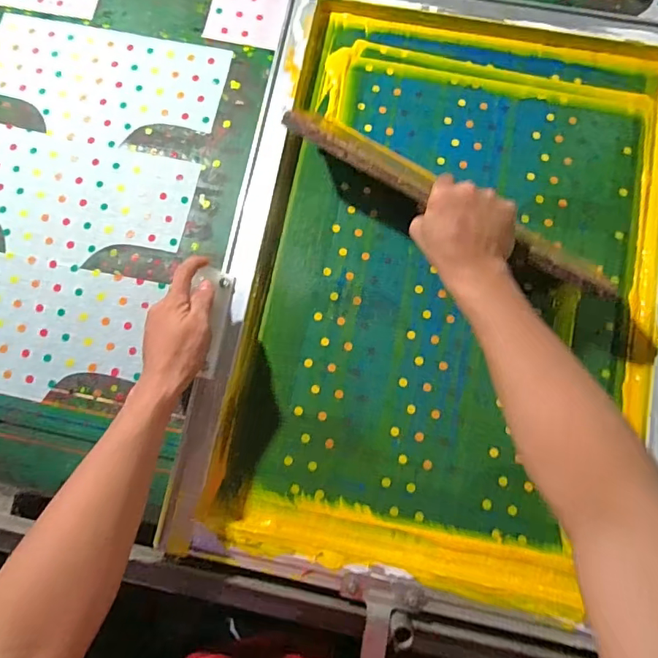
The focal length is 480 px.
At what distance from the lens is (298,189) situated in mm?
598

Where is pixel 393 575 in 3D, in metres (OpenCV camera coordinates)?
(0.066, 0.254, 0.513)

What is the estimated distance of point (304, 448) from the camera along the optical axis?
21.94 inches

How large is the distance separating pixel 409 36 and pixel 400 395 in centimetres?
47.5

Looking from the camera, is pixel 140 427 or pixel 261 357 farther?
pixel 261 357

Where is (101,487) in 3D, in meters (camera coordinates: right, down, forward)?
(-0.195, 0.134, 0.407)

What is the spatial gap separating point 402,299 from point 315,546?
0.961ft

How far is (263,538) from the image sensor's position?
0.521m

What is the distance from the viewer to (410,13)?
2.028ft

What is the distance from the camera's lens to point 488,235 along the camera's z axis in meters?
0.461

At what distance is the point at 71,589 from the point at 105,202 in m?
0.437

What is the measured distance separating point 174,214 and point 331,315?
0.779 feet

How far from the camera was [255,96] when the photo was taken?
1.976 ft

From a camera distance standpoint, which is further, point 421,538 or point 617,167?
point 617,167

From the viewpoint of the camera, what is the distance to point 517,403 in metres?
0.409

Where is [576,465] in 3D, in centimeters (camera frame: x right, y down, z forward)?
(17.8, 9.8, 35.9)

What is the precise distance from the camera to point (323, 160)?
599 millimetres

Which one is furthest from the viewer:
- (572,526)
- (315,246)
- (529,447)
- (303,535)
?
(315,246)

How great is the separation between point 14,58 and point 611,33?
0.792 metres

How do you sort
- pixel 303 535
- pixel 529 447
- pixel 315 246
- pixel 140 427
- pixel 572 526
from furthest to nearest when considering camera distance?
pixel 315 246
pixel 303 535
pixel 140 427
pixel 529 447
pixel 572 526

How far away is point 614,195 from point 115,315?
0.630 metres

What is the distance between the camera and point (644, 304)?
568 millimetres
